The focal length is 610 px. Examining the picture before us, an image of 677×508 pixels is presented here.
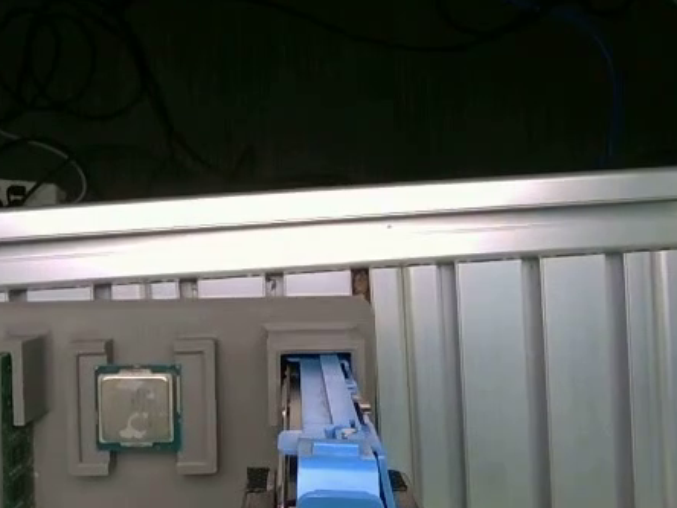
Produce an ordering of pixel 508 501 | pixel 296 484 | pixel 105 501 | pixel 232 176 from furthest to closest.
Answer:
1. pixel 232 176
2. pixel 508 501
3. pixel 105 501
4. pixel 296 484

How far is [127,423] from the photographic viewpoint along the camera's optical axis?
25.6cm

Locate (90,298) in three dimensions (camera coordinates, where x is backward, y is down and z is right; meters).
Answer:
(-0.272, 0.021, -0.115)

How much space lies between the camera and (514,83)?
1.158m

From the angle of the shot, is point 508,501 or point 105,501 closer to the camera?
point 105,501

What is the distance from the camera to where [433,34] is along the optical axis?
1.142 meters

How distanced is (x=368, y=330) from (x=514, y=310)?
0.071 m

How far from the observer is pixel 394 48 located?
1.135 m

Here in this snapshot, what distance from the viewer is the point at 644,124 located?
1.182 m

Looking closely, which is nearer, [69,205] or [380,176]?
[69,205]

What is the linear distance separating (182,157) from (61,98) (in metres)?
0.250

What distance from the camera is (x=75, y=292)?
0.273 meters

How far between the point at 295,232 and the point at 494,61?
3.247ft

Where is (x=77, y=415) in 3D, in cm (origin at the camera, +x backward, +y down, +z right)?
(-25.7, 7.1, -11.5)

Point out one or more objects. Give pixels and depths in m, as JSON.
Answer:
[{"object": "disk", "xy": [324, 415], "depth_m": 0.173}, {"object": "grey holder tray", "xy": [218, 324], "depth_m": 0.272}, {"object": "processor chip", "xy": [136, 409], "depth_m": 0.256}, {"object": "green memory stick", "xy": [8, 467], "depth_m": 0.245}, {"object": "ribbed aluminium worktop", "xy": [571, 345], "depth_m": 0.293}]

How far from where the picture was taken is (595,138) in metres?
1.173

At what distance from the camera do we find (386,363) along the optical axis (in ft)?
0.938

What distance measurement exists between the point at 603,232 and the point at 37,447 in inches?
11.07
